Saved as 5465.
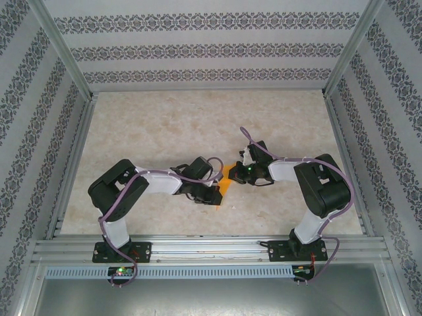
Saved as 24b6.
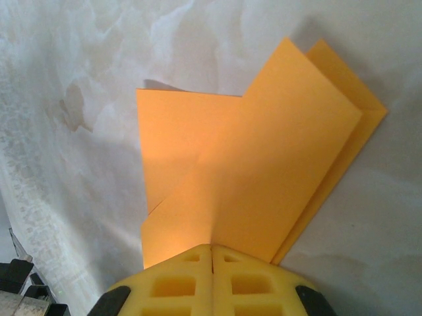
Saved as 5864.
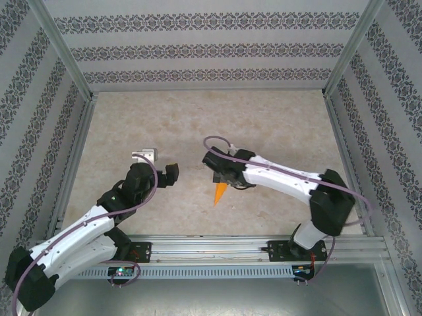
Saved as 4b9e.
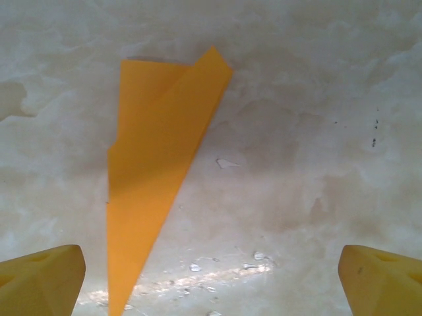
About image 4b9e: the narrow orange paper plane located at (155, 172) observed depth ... 17.9 centimetres
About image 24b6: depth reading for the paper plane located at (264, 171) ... 6.8 centimetres
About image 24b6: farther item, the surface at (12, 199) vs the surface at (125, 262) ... The surface at (12, 199)
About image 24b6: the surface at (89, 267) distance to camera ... 21.4 centimetres
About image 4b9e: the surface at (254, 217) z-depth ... 18.9 centimetres
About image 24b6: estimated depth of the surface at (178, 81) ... 8.4 centimetres
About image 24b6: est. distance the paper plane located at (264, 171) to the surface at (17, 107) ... 27.9 centimetres
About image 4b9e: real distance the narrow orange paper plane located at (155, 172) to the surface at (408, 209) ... 19.3 centimetres
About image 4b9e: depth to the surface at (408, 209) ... 19.7 centimetres
